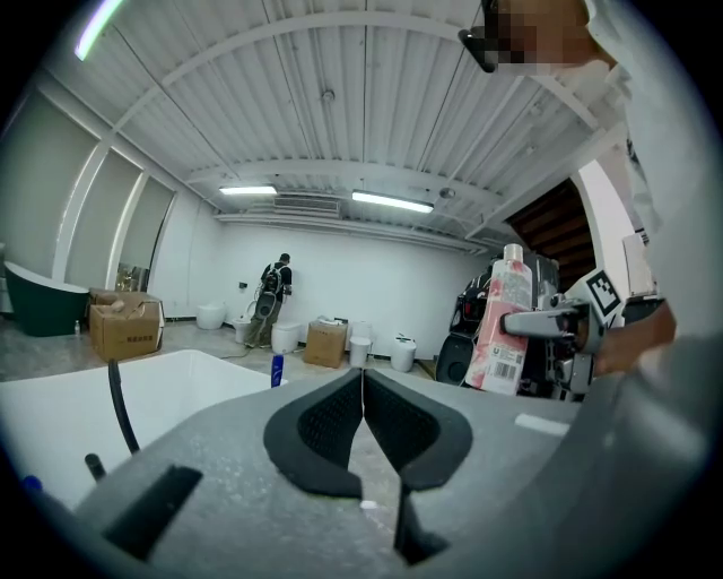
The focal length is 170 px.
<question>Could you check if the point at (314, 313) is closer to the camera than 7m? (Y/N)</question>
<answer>Y.</answer>
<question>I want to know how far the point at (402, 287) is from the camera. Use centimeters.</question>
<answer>359.5cm.</answer>
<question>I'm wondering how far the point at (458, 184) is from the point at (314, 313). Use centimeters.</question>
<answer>340.7cm.</answer>
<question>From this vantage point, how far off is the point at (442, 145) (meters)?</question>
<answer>1.516m.</answer>
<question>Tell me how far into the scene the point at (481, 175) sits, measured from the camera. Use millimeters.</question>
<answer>1768mm.</answer>
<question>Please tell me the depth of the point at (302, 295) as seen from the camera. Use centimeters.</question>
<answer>350.7cm.</answer>
